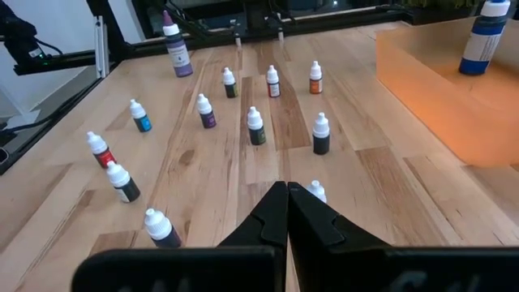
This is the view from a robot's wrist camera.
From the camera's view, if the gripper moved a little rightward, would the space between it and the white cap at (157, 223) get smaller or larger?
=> Larger
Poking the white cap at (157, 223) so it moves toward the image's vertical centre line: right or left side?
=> Left
